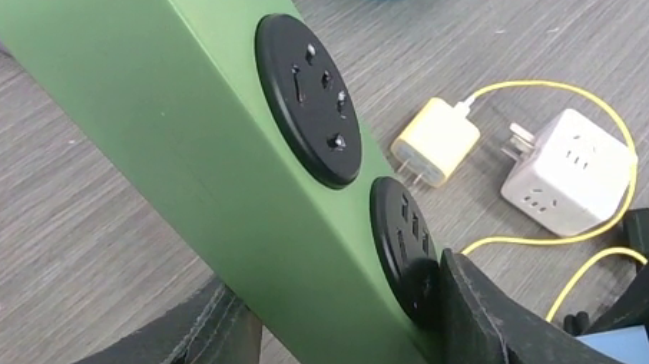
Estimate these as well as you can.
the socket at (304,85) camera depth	4 in
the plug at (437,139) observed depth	14 in
